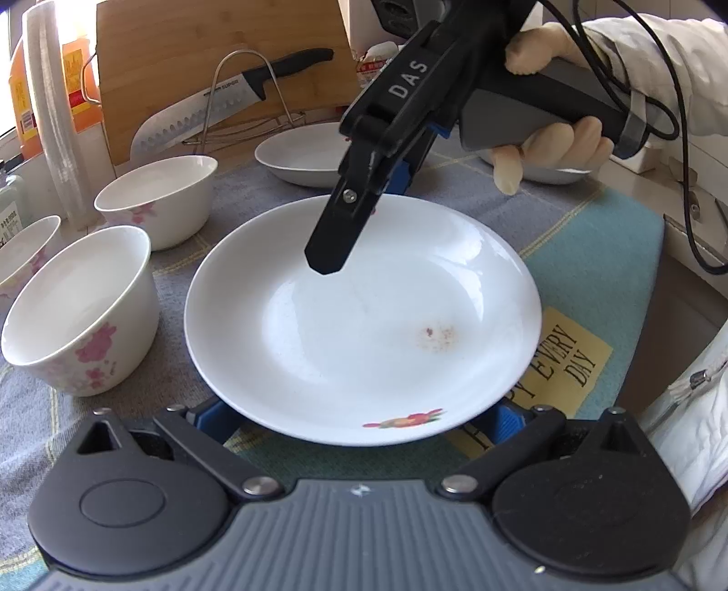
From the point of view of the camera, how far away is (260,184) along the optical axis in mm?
332

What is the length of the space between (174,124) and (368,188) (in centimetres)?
34.5

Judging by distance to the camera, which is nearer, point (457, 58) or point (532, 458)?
point (532, 458)

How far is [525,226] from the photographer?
0.893ft

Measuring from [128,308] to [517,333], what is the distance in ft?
0.592

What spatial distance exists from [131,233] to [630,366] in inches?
12.51

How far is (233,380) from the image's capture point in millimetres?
130

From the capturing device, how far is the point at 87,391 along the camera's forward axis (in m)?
0.129

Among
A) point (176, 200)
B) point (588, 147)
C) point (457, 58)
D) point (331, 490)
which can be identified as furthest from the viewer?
point (176, 200)

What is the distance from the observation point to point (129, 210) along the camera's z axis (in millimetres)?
197

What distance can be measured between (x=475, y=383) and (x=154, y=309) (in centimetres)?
17.0

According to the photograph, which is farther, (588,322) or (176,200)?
(176,200)

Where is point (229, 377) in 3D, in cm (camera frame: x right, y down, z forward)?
(-5.5, 3.0, 12.9)

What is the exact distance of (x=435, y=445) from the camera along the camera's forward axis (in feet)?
0.433

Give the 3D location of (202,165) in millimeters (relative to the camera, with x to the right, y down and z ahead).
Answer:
(-147, -126, 267)

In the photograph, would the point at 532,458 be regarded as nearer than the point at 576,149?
Yes

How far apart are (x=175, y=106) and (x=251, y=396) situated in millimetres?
375

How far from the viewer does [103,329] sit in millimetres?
118

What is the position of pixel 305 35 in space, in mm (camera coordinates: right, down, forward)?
(-82, -374, 360)

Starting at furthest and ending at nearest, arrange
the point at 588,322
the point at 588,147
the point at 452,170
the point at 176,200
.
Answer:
the point at 452,170
the point at 176,200
the point at 588,322
the point at 588,147

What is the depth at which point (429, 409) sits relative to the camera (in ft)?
0.425

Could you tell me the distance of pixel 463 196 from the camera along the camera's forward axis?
309 mm

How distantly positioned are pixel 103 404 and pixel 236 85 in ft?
1.240
